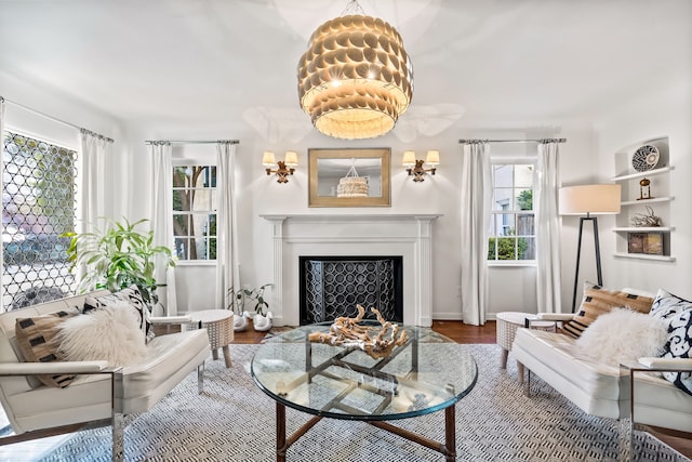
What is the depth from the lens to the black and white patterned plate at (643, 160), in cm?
319.7
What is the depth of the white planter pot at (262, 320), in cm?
355.1
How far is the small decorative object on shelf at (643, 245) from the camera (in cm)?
326.2
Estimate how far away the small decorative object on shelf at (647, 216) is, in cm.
324.0
